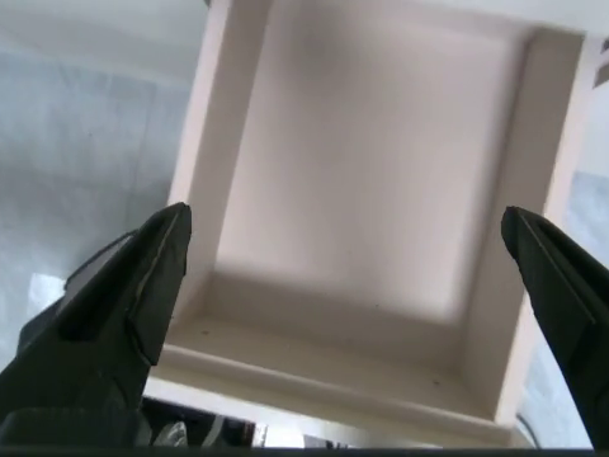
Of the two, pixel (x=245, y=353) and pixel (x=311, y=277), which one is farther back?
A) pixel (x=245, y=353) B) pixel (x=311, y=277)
B) pixel (x=311, y=277)

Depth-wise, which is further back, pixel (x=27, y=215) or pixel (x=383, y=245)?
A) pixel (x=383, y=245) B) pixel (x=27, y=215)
B) pixel (x=27, y=215)

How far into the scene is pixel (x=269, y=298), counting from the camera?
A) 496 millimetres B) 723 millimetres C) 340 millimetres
A) 496 millimetres

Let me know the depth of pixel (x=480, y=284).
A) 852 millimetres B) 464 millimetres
B) 464 millimetres

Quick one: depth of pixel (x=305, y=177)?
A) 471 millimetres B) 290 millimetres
A) 471 millimetres

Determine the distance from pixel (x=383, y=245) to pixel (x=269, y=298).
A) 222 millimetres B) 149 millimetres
B) 149 millimetres

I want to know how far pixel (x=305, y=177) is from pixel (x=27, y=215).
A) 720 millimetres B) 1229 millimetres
A) 720 millimetres

